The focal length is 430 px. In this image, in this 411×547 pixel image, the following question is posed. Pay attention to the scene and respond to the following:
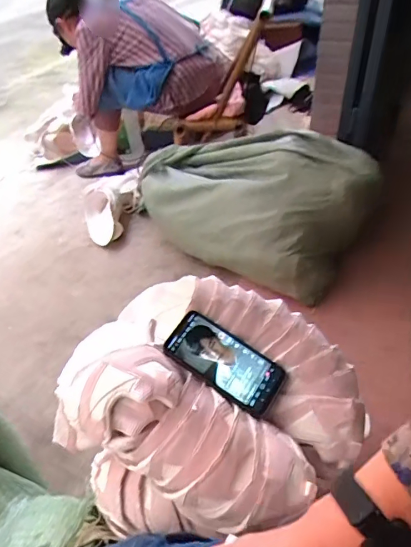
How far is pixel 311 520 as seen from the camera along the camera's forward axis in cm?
33.6

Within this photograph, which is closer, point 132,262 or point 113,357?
point 113,357

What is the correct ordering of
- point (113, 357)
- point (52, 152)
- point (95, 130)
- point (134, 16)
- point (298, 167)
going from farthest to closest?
point (52, 152) > point (95, 130) > point (134, 16) > point (298, 167) > point (113, 357)

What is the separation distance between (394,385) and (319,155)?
642 mm

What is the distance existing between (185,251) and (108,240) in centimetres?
32.7

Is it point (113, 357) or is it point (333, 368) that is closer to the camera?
point (113, 357)

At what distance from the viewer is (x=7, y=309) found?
4.426 feet

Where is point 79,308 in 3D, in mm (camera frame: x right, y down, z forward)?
(-395, 111, 1361)

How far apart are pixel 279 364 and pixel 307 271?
61.0 centimetres

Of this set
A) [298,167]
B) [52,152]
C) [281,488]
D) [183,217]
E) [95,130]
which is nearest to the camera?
[281,488]

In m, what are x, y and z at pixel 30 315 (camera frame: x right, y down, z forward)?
(-0.531, 0.129, 1.312)

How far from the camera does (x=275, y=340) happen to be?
0.64 metres

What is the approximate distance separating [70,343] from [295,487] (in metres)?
0.88

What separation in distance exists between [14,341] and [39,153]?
1300 mm

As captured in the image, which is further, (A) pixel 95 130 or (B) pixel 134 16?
(A) pixel 95 130

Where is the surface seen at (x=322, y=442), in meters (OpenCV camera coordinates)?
(0.158, 0.228, 0.582)

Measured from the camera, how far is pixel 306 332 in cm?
65.8

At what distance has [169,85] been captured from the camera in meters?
1.65

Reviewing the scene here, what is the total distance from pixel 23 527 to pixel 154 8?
6.131 ft

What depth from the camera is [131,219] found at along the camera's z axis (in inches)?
68.88

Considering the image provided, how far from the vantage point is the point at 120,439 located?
53.9 centimetres

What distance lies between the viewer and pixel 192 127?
6.033 feet

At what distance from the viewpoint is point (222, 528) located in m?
0.54
